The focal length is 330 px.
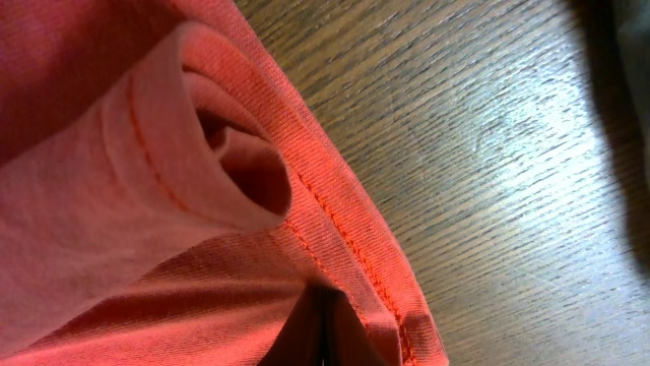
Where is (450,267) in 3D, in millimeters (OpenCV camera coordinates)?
(36, 24, 93)

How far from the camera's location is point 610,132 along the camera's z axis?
0.075 meters

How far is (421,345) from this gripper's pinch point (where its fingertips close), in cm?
3.8

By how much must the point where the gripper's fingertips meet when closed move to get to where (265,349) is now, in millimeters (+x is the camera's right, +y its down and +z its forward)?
(-18, 18, 9)

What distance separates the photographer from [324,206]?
0.257 feet

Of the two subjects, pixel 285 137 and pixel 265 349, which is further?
pixel 265 349

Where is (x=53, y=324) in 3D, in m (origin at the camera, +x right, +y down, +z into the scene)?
(-0.072, 0.038, 0.087)

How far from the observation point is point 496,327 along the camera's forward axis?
0.347 feet

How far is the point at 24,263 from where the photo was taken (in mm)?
74

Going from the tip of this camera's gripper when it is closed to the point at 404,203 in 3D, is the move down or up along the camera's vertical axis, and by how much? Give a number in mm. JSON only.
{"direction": "up", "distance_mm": 29}

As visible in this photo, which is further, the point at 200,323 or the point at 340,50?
the point at 200,323

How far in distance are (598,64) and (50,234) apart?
4.71 inches

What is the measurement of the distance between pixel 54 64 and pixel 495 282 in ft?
0.393

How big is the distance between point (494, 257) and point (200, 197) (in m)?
0.079

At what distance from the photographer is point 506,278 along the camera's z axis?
9.6 cm

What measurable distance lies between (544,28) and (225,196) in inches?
2.76

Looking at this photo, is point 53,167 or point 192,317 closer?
point 53,167

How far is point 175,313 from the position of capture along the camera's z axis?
3.62 inches

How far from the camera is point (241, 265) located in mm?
85

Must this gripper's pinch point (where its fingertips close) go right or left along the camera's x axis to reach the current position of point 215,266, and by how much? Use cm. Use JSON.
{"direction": "left", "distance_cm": 2.7}

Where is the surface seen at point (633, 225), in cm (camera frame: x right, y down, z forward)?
(8.3, 1.2, 8.7)

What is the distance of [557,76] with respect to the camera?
68mm

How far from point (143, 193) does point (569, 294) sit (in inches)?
4.70

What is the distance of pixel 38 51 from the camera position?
62 mm

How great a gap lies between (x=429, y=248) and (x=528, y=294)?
1.51 inches
